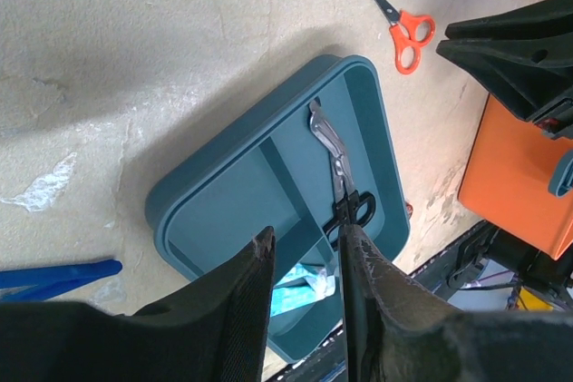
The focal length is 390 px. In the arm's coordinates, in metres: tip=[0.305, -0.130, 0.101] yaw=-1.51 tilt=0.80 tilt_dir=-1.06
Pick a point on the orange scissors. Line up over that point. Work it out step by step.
Orange scissors: pixel (402, 19)
Going straight down, the gripper lands at: (220, 165)
Error right in the image ≈ 0.158 m
Error up in the image ≈ 0.051 m
Image right, in the arm's axes = (cos(yaw), sin(yaw)) = (cos(-1.51), sin(-1.51)) = (0.061, -0.998)
Image up, in the arm's axes = (-sin(yaw), cos(yaw)) = (0.998, 0.061)
Move = error right * image right + error up * image up = 0.158 * (0.061, -0.998) + 0.051 * (0.998, 0.061) = (0.061, -0.155) m
Target = tip + move = (0.305, -0.130) + (0.061, -0.155) = (0.366, -0.285) m
Length of the move = sqrt(0.061^2 + (-0.155)^2) = 0.167 m
Lined up before the move (within 0.02 m)? 0.167 >= 0.02, so no
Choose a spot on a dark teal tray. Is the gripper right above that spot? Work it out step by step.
Dark teal tray: pixel (250, 184)
Going straight down, the gripper lands at: (220, 165)
Error right in the image ≈ 0.027 m
Error up in the image ≈ -0.032 m
Image right, in the arm's axes = (cos(yaw), sin(yaw)) = (cos(-1.51), sin(-1.51)) = (0.061, -0.998)
Image up, in the arm's axes = (-sin(yaw), cos(yaw)) = (0.998, 0.061)
Move = error right * image right + error up * image up = 0.027 * (0.061, -0.998) + (-0.032) * (0.998, 0.061) = (-0.030, -0.029) m
Target = tip + move = (0.305, -0.130) + (-0.030, -0.029) = (0.275, -0.159) m
Length of the move = sqrt((-0.030)^2 + (-0.029)^2) = 0.042 m
Lined up (within 0.02 m)? 0.042 >= 0.02, so no
